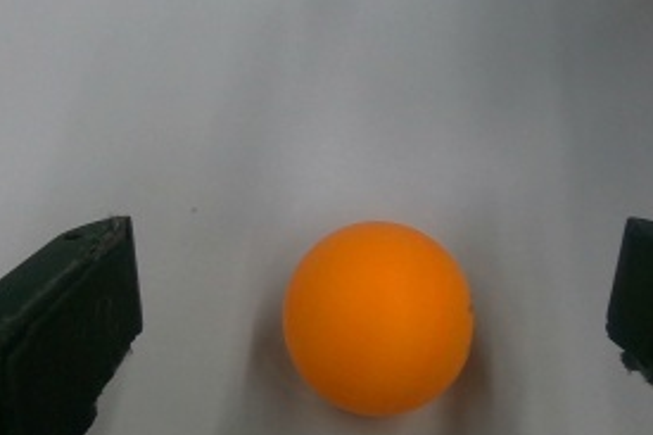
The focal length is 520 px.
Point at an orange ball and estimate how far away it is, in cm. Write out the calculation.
Position in the image: (378, 319)
Endpoints: (377, 222), (377, 414)
Span in the image = 414 - 222 = 192 px
Actual span: about 3.7 cm
Depth = focal length * actual span / span in the image = 520 * 3.7 / 192 = 10.0 cm
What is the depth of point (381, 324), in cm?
9.4
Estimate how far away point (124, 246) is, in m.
0.082
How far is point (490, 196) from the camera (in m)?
0.144
